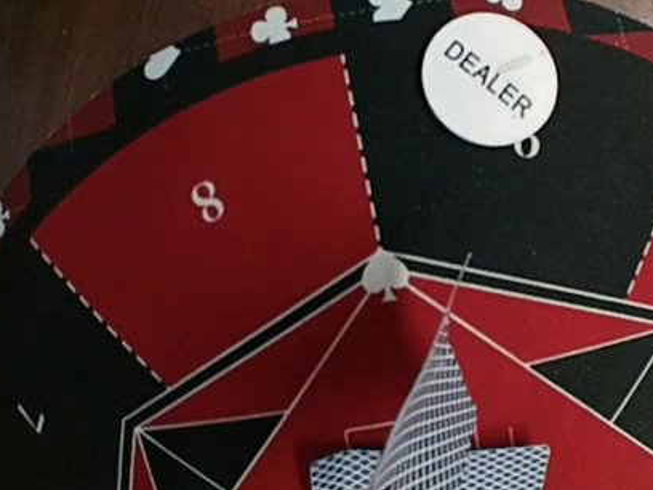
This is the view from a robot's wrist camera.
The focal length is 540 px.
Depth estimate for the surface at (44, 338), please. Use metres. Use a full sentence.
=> The camera is separated from the surface at (44, 338) by 0.187 metres.
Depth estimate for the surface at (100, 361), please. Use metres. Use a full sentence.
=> The camera is separated from the surface at (100, 361) by 0.185 metres.
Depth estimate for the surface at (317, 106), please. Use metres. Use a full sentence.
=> The camera is separated from the surface at (317, 106) by 0.177 metres.
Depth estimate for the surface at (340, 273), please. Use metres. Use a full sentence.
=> The camera is separated from the surface at (340, 273) by 0.178 metres.
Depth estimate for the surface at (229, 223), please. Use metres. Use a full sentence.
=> The camera is separated from the surface at (229, 223) by 0.180 metres.
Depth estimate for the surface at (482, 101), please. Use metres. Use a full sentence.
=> The camera is separated from the surface at (482, 101) by 0.169 metres.
